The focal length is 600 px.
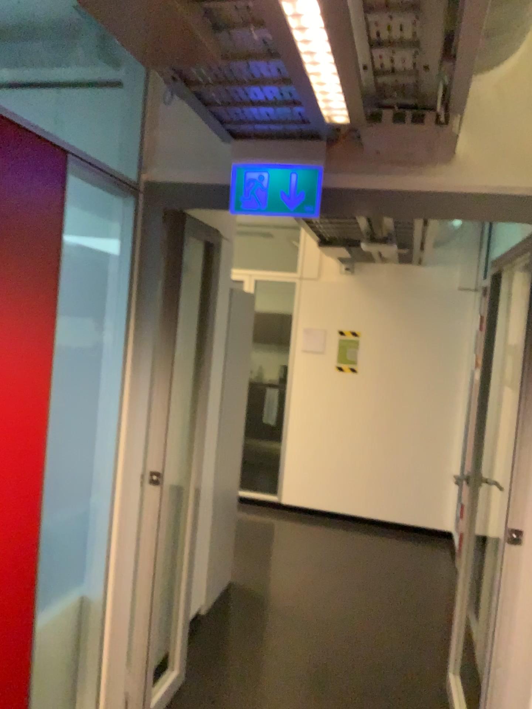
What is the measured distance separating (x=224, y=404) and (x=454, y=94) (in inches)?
94.9

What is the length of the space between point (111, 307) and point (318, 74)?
48.3 inches

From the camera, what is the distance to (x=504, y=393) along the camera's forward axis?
8.82 feet

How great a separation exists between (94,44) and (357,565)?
3.68 m

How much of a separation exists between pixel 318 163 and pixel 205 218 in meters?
1.02

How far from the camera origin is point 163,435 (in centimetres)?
253

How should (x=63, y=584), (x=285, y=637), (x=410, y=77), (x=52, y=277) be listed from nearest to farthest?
(x=410, y=77), (x=52, y=277), (x=63, y=584), (x=285, y=637)

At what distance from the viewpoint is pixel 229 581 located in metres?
3.83

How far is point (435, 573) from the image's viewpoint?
4.28 metres

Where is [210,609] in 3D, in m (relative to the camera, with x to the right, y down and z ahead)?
(-0.31, 1.52, 3.44)

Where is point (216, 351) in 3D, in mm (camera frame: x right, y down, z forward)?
(-262, 27, 3201)

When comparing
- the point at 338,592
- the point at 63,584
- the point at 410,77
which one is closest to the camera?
the point at 410,77

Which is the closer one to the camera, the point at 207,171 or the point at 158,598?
the point at 207,171

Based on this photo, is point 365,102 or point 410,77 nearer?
point 410,77

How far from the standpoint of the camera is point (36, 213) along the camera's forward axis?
1.60 metres

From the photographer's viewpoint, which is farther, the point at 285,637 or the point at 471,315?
the point at 471,315

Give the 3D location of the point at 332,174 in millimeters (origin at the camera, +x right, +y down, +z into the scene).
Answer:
(228, -582, 2012)

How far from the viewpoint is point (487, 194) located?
191 cm

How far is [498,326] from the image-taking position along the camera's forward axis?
275 cm

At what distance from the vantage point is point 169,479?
8.52ft

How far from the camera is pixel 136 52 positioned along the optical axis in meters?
1.26

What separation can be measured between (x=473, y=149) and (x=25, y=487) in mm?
1712

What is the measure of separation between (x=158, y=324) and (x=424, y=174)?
113cm
